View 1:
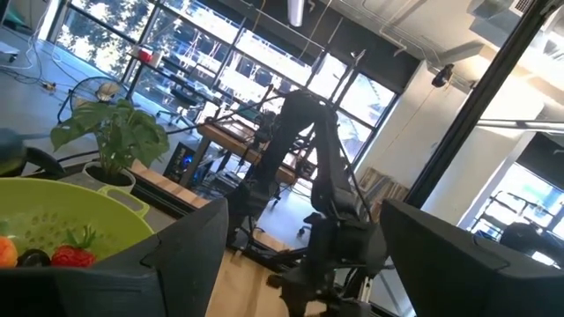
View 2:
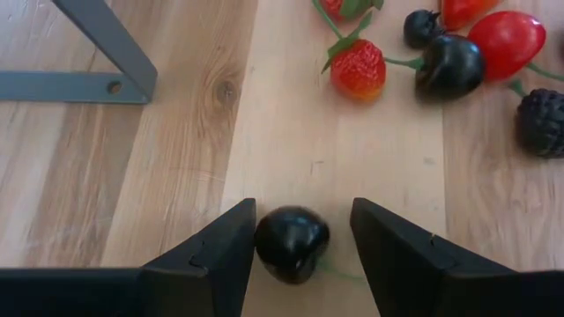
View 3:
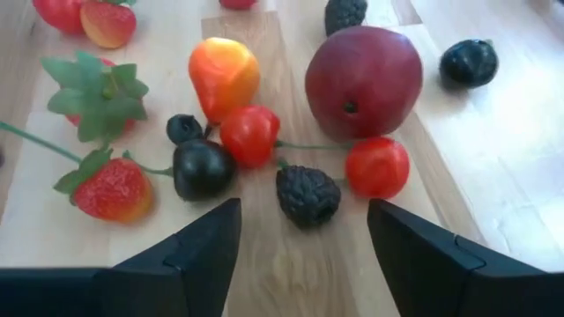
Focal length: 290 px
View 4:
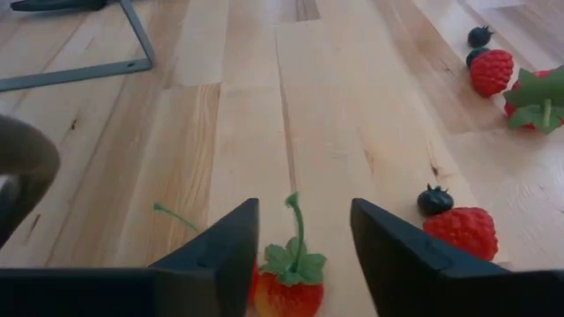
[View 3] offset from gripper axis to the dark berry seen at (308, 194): Left: 0.1 centimetres and up: 0.7 centimetres.
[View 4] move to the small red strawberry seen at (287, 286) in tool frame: Left: 0.9 centimetres, down: 2.7 centimetres and back: 1.1 centimetres.
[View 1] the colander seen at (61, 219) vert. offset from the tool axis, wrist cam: Down: 11.3 centimetres.
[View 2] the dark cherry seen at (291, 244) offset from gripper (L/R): Left: 0.8 centimetres.
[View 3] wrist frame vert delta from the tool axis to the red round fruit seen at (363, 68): Up: 5.2 centimetres.
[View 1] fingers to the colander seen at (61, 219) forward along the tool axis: 17.5 centimetres.
